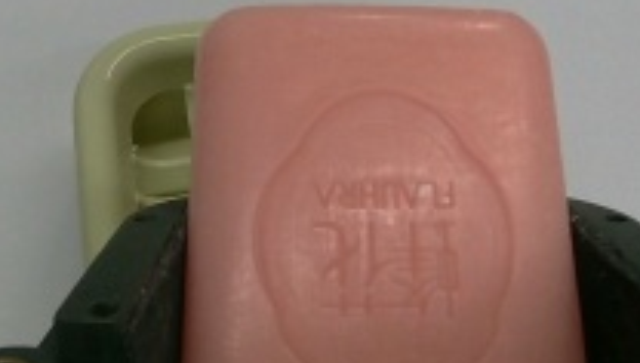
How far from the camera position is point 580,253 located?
8.1 centimetres

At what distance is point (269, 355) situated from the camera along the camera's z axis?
0.070 m

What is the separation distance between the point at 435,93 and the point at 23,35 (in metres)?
0.144

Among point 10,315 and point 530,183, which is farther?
point 10,315

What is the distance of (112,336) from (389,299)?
0.029 m

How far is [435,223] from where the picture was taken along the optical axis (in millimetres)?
74

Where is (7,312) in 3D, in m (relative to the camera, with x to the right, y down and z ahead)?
(-0.072, 0.030, 0.151)

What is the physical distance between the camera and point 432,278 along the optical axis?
0.238 feet

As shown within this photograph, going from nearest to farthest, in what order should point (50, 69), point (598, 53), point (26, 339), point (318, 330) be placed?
1. point (318, 330)
2. point (26, 339)
3. point (50, 69)
4. point (598, 53)

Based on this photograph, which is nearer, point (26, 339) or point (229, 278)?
point (229, 278)

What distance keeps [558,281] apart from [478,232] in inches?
0.43

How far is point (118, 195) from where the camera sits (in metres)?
0.134

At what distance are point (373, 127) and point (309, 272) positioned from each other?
18mm

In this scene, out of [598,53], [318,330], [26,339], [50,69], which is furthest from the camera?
[598,53]

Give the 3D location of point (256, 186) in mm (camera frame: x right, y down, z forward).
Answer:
(-7, 1, 75)

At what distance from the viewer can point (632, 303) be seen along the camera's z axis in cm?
7.2

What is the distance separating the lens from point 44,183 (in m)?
0.165

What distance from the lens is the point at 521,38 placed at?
8.3cm

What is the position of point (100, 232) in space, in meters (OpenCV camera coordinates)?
(-0.043, 0.010, 0.128)

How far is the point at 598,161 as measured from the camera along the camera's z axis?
0.608 feet

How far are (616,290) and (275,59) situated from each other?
1.84 inches

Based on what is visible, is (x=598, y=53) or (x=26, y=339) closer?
(x=26, y=339)
